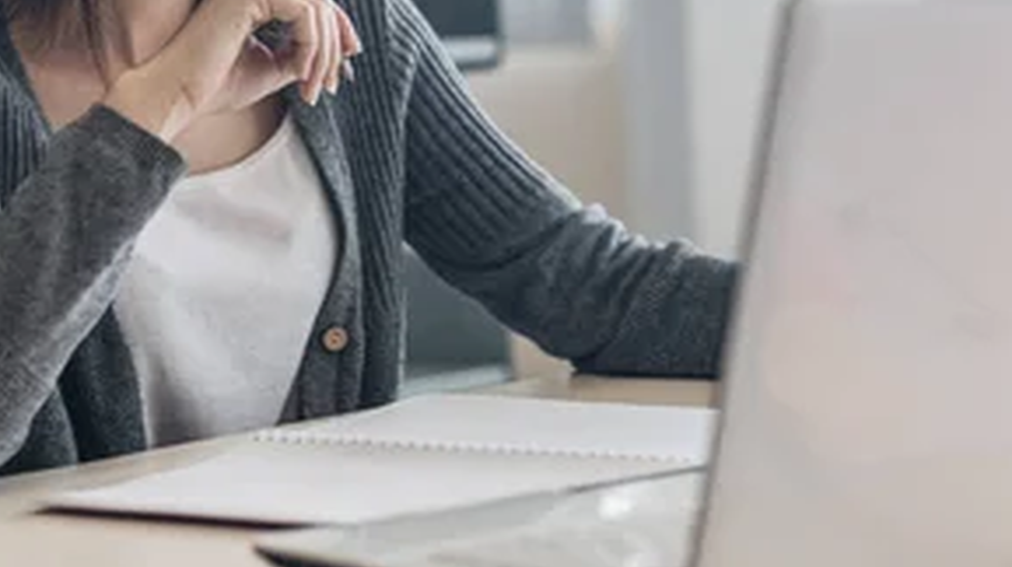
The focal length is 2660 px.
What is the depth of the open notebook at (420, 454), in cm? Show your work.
Endpoints: (60, 509), (713, 408)
Actual size ≈ 29.0 cm
Size in the image = sqrt((713 - 60)^2 + (509 - 408)^2) = 661 px
Distance = focal length * actual size / size in the image = 2660 * 29.0 / 661 = 116.7 cm
